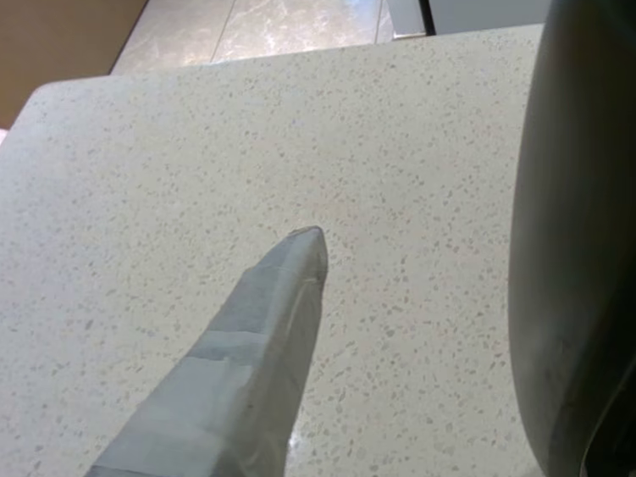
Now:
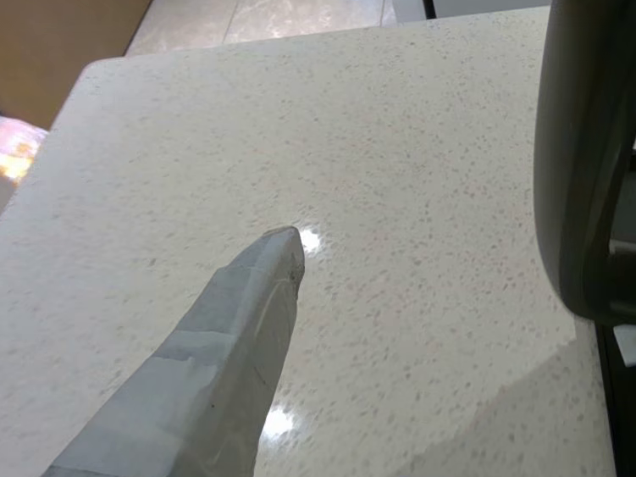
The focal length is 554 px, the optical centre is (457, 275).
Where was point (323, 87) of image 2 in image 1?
[292, 116]
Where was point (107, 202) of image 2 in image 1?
[45, 249]
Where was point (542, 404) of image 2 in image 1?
out of view
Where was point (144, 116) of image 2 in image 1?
[94, 148]
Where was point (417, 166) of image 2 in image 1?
[394, 212]
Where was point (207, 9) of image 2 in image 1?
[201, 14]
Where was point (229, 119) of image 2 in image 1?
[187, 153]
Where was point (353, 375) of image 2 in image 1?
[311, 474]
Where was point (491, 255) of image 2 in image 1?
[477, 323]
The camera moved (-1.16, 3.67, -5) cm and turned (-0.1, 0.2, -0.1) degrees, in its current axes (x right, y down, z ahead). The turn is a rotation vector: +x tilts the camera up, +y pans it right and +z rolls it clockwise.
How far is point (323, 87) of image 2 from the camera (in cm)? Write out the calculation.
In image 1: (292, 116)
Lens distortion: small
With the camera's turn undone = (292, 116) rotated by (0.1, -0.2, 0.1) degrees = (290, 114)
Shift in x = 290 - 323 = -33 px
Pixels from centre = 290 - 457 = -167 px
Depth = (focal length · move right - pixels from centre · move ahead) / shift = (554 · (-1.16) - (-167) · (-5)) / (-33) = (-642.64 - 835) / (-33) = -1477.64 / (-33) = 44.8 cm
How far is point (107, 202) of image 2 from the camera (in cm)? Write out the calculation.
In image 1: (45, 249)
Lens distortion: small
With the camera's turn undone = (45, 249) rotated by (0.1, -0.2, 0.1) degrees = (42, 247)
Shift in x = 42 - 107 = -65 px
Pixels from centre = 42 - 457 = -415 px
Depth = (focal length · move right - pixels from centre · move ahead) / shift = (554 · (-1.16) - (-415) · (-5)) / (-65) = (-642.64 - 2075) / (-65) = -2717.64 / (-65) = 41.8 cm
